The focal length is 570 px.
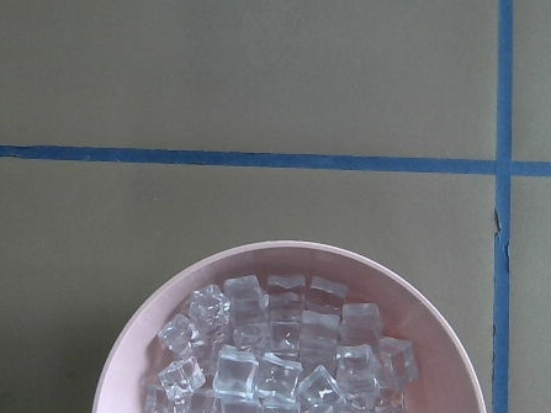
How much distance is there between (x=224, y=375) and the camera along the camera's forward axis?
330 millimetres

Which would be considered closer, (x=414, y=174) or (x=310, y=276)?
(x=310, y=276)

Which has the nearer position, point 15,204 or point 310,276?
point 310,276

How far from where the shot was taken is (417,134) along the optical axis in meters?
0.406

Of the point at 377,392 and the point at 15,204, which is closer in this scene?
the point at 377,392

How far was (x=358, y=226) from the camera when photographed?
398 mm

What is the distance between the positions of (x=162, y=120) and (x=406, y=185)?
178 millimetres

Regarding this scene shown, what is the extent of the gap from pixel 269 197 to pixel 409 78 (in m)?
0.130

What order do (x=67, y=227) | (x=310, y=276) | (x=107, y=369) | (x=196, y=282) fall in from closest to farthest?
1. (x=107, y=369)
2. (x=196, y=282)
3. (x=310, y=276)
4. (x=67, y=227)

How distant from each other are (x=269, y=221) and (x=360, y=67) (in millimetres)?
127

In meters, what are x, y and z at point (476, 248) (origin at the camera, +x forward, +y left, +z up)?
(0.396, -0.136, -0.029)

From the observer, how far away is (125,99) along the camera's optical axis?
1.345 feet

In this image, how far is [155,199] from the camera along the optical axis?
1.312 feet

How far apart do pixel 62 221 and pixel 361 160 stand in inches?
8.49

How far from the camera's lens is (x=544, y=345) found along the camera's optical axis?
386 mm

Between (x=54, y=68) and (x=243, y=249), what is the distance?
0.728 ft

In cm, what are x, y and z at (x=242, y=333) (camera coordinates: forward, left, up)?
(33.6, 2.0, -7.6)

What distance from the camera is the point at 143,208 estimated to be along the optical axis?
399 millimetres

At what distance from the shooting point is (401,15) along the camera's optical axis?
418 millimetres

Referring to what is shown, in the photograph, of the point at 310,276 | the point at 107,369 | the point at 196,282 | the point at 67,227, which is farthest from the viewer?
the point at 67,227

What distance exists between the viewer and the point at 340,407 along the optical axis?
0.332 metres

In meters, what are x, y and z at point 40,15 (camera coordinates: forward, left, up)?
(0.418, 0.173, 0.141)

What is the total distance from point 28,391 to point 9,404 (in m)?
0.017
